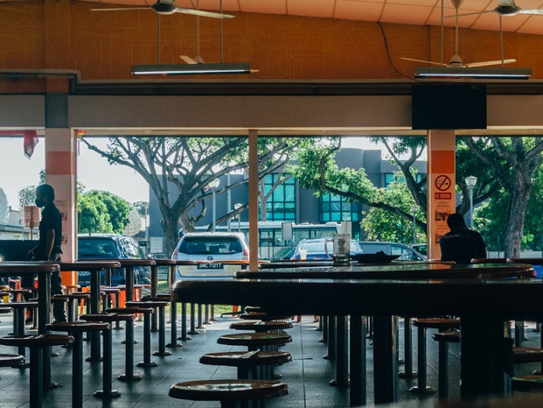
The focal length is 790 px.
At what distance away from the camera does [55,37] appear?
9.66 meters

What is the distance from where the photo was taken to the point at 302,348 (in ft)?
21.7

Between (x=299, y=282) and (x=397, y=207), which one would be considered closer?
(x=299, y=282)

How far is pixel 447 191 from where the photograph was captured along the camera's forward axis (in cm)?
933

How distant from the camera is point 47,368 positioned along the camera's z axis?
480 centimetres

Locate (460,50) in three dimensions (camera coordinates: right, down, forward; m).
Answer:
(2.25, -1.83, 9.38)

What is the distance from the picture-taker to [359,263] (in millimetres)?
3588

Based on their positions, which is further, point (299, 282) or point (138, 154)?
point (138, 154)

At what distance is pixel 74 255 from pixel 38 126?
1544 millimetres

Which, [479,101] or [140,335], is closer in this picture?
[140,335]

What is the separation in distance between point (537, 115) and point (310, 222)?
6936 mm

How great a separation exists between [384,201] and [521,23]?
579 cm

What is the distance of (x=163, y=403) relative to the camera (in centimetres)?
417

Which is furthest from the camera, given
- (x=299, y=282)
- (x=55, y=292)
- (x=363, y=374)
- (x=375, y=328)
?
(x=55, y=292)

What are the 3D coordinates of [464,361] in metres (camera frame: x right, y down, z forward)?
(0.47, 0.38, 1.87)

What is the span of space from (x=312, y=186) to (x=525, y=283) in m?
12.6

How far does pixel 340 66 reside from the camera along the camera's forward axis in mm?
9527

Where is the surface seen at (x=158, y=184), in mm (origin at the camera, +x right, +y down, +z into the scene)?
(-2283, -386, 16672)

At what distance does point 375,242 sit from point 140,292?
123 inches

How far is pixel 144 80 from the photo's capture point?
31.5 feet

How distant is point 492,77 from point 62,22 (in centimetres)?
501

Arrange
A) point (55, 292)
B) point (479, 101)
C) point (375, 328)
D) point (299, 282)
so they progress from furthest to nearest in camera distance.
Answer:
point (479, 101) → point (55, 292) → point (375, 328) → point (299, 282)

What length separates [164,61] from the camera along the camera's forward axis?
972 cm
